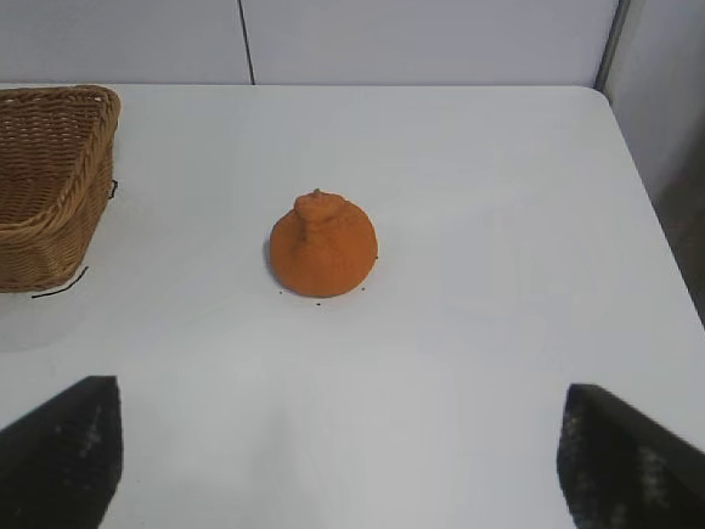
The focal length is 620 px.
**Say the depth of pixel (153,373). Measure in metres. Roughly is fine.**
0.43 metres, roughly.

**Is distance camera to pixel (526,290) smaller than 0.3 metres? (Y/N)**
N.

